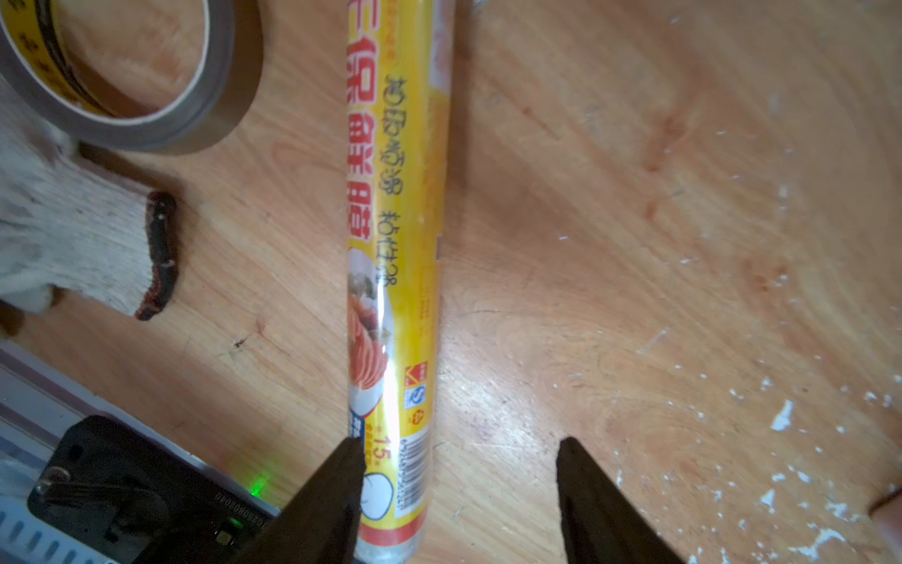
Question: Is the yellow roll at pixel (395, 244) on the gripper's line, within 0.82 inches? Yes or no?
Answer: No

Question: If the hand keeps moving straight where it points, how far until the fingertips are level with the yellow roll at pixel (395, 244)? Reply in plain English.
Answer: 2.0 inches ahead.

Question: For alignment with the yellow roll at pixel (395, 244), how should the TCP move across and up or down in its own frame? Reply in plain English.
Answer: Move the gripper 0.9 inches left and 1.7 inches up.

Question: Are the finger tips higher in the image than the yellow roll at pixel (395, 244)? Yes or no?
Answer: No.

